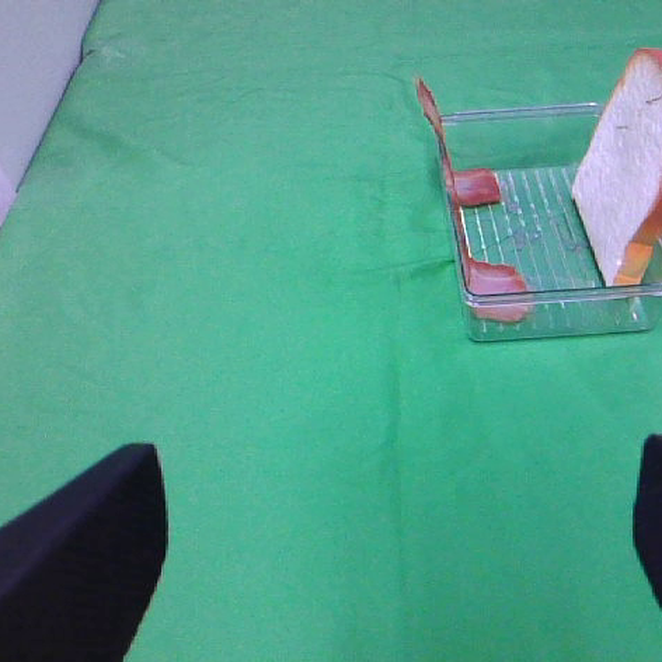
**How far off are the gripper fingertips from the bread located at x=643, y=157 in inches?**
Around 14.2 inches

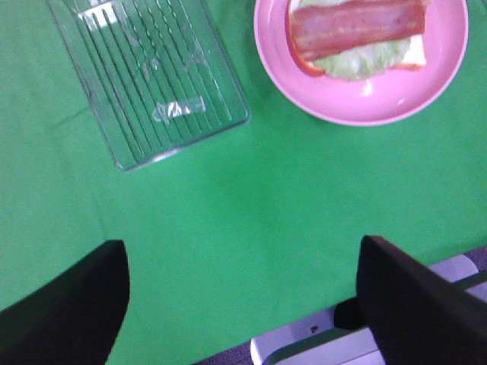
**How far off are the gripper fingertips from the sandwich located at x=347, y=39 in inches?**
Around 12.2 inches

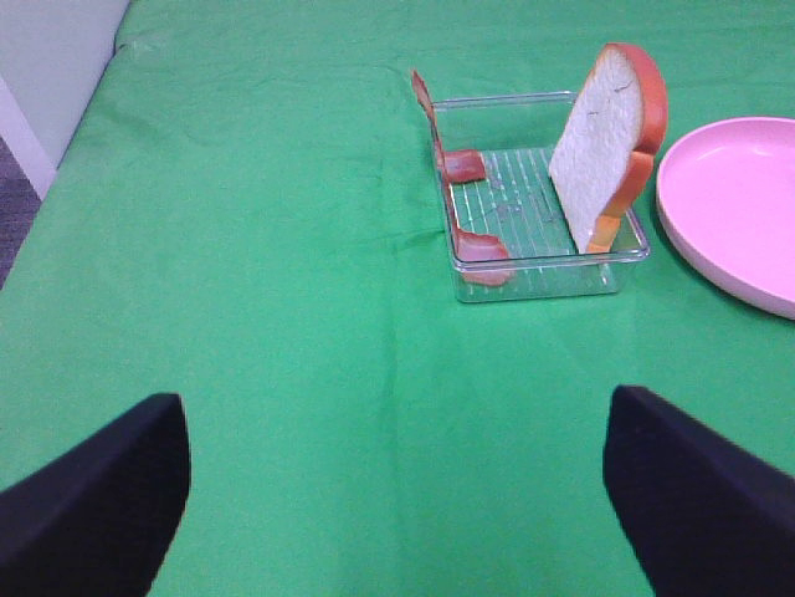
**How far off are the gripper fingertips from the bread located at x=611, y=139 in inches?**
Around 14.2 inches

